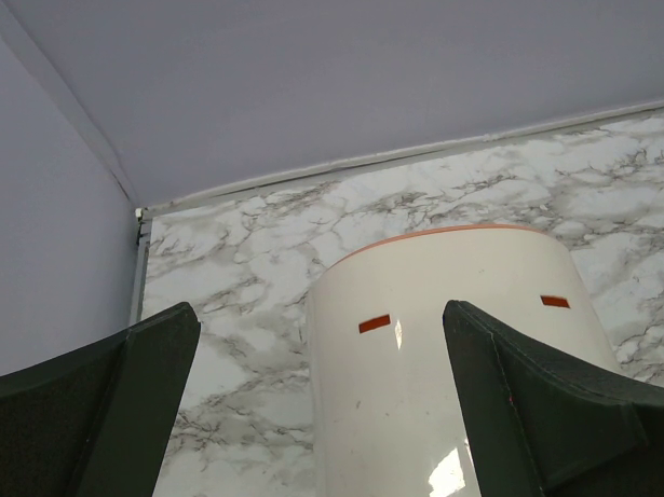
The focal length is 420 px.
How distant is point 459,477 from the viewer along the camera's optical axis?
0.207m

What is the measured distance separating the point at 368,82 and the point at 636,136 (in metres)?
0.445

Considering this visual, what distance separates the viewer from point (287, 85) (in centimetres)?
60.7

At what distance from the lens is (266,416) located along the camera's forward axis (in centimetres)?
47.6

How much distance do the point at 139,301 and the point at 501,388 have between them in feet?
1.960

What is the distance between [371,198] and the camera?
65.9 cm

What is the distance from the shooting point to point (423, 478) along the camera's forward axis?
8.31 inches

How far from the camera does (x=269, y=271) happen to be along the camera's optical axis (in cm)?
60.0

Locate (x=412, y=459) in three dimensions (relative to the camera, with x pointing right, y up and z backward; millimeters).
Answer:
(42, -111, -217)

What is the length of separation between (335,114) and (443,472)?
550 millimetres

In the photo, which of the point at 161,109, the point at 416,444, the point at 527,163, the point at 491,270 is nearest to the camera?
the point at 416,444

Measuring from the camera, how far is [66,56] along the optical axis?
53.3 centimetres

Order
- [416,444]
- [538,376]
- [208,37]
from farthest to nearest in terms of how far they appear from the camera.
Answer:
[208,37] > [416,444] > [538,376]

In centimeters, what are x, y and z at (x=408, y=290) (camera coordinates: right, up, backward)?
(4.9, -2.7, -26.8)

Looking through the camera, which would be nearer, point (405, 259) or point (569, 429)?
point (569, 429)

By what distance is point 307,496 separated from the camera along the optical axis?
16.59 inches

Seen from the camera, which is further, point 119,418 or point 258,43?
point 258,43

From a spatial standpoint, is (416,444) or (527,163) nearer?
(416,444)

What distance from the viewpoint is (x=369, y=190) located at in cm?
67.1

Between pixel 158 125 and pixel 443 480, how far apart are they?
0.597 metres

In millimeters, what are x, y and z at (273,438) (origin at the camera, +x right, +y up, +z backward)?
(-64, -209, -461)

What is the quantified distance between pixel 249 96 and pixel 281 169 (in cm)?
13.9

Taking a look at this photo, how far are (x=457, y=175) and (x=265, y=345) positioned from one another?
0.393 m
